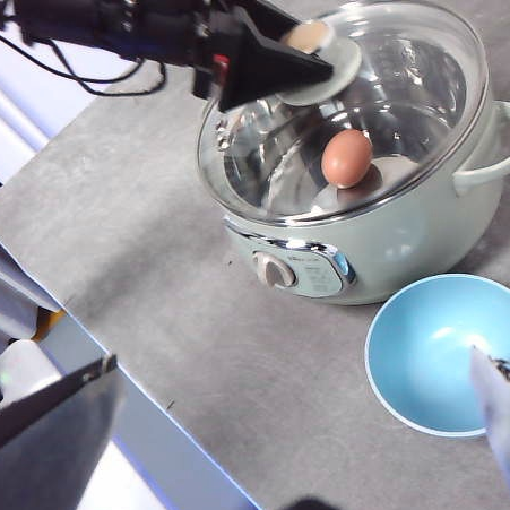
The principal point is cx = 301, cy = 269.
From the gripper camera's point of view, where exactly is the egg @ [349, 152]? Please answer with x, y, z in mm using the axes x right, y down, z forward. (42, -104, 449)
